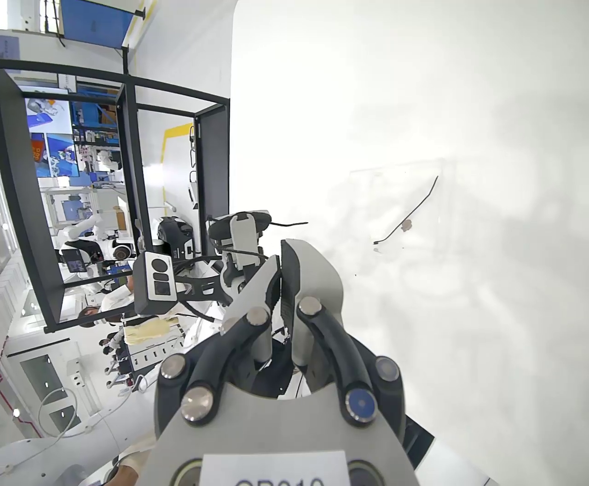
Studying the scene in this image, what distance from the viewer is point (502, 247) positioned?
186 mm

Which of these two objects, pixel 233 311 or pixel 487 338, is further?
pixel 487 338

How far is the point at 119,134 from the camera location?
93.1 centimetres

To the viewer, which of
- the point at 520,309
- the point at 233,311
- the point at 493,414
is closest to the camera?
the point at 233,311

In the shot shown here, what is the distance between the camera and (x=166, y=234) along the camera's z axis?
2.518 metres

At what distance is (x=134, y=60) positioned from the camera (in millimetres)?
3677

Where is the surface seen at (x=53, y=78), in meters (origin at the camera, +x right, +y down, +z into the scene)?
(-3.686, -2.568, 3.179)

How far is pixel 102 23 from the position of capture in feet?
9.825

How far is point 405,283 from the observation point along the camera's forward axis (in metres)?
0.260

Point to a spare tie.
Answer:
(415, 207)

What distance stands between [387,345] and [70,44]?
5646 millimetres

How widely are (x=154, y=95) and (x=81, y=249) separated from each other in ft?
7.563

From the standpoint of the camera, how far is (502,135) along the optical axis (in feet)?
0.565

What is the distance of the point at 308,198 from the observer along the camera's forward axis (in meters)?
0.362

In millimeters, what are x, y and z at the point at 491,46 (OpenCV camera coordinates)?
(180, -165, 164)

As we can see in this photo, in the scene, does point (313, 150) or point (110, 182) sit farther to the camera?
point (110, 182)

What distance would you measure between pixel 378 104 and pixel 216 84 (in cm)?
203.1

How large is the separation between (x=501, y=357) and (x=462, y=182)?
0.174 meters
